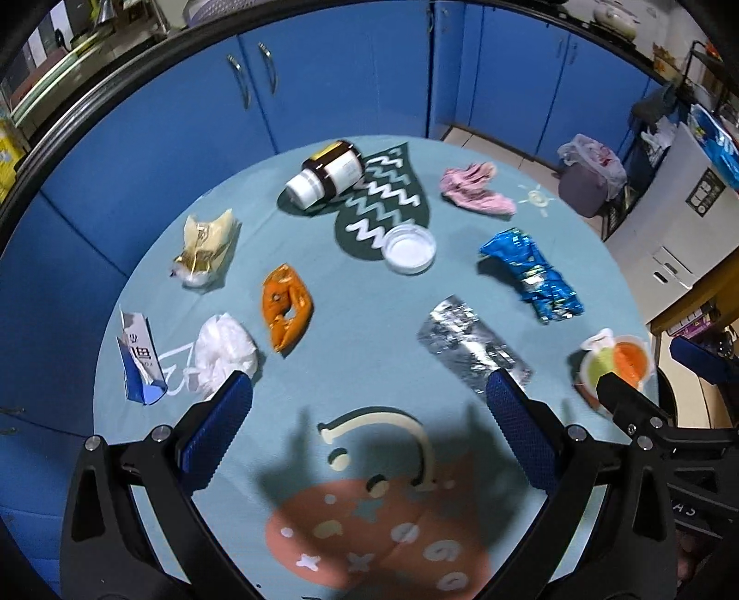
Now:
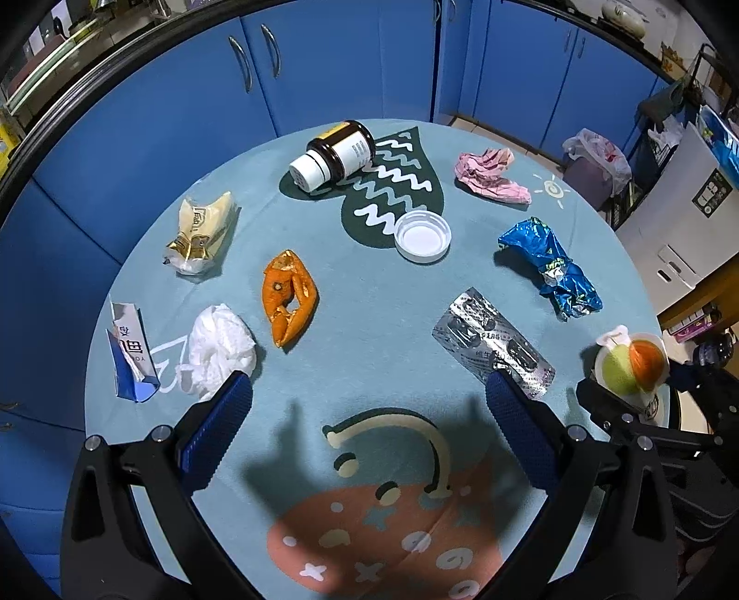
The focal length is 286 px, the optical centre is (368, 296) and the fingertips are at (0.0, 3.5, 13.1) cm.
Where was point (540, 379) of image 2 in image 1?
[518, 379]
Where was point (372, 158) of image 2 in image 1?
[363, 175]
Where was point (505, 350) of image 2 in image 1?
[483, 352]
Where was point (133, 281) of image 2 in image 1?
[140, 293]
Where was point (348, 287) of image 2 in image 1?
[340, 297]
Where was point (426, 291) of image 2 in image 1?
[411, 300]
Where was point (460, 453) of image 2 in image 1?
[443, 448]
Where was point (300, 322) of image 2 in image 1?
[297, 329]
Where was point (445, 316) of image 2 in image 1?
[428, 322]
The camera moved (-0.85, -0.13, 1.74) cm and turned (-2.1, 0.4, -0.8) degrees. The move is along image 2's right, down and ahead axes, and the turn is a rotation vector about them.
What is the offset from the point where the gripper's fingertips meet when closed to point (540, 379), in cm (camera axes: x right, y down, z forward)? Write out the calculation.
Same point in image 1: (518, 379)
Lens distortion: too large to triangulate
Estimated depth ≈ 13.1 cm
Right of the camera ≈ 9.4 cm
Down from the camera ≈ 4.5 cm
From the fingertips = (right, down, depth) - fingertips = (9.4, 4.5, 13.1) - (0.0, 3.5, 13.1) = (9.4, 1.0, 0.0) cm
Between the fingers? no
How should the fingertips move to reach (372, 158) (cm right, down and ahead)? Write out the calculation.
Same point in image 1: (363, 175)
Lens distortion: small
Without the rotation = (363, 175) rotated by (2.1, -0.4, 0.8) degrees = (363, 162)
Shift in x = 363 - 372 = -9 px, too small to triangulate
Estimated depth ≈ 23.4 cm
Right of the camera ≈ 0.3 cm
Down from the camera ≈ -12.3 cm
From the fingertips = (right, down, depth) - fingertips = (0.3, -12.3, 23.4) - (0.0, 3.5, 13.1) = (0.3, -15.8, 10.3) cm
Between the fingers? no
